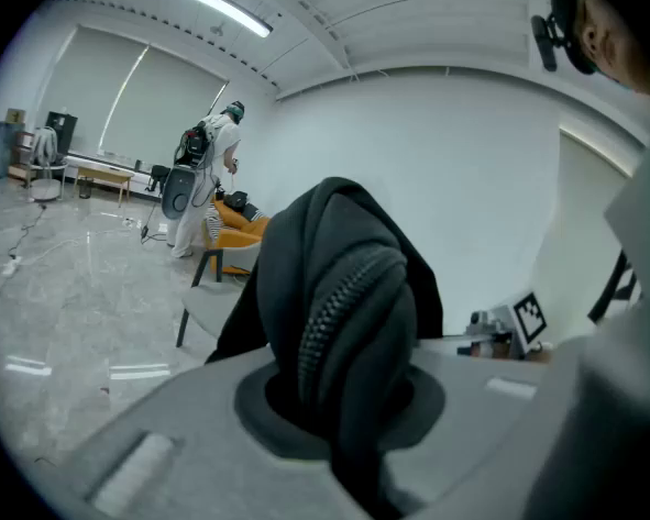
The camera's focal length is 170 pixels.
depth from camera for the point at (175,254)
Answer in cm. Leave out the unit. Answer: 148.3
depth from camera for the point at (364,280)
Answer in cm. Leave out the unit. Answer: 6.5
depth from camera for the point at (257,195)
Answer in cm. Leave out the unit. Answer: 231.1
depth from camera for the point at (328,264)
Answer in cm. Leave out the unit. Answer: 7.3
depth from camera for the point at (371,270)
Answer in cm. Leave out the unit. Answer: 6.6
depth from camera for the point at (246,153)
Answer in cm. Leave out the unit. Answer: 277.8
